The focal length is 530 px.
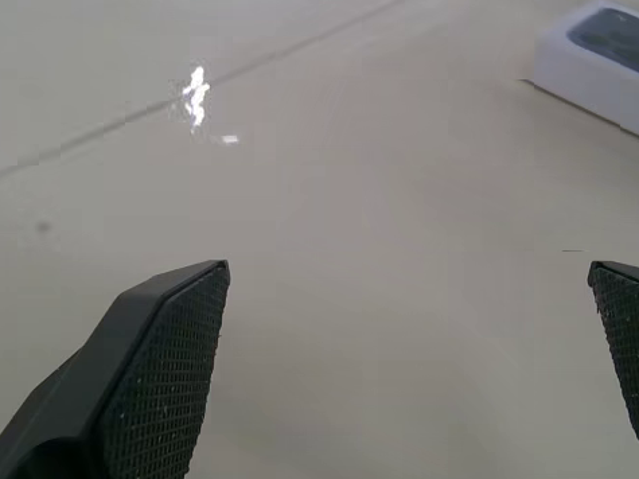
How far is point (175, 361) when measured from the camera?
77mm

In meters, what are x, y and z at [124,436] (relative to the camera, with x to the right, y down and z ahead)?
(-0.023, 0.023, 0.063)

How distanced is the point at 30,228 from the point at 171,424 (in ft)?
0.474

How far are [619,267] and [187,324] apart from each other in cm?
7.5

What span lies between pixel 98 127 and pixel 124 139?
1.5cm

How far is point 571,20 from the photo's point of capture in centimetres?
28.8

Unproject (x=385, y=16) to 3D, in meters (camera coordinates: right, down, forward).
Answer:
(0.041, -0.139, 0.325)

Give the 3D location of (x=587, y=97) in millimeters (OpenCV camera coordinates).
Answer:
(141, -75, 266)

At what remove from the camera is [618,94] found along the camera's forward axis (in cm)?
25.5

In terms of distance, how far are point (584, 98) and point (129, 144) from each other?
0.740 feet

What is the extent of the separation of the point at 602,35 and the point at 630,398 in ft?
0.862

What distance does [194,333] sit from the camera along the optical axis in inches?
3.34

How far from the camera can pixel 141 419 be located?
67 millimetres

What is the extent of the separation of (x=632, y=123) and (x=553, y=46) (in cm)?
5.8

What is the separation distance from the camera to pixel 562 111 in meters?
0.271

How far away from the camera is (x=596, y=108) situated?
26.5 cm

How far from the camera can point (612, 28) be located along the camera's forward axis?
0.940 ft

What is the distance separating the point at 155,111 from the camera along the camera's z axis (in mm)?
244
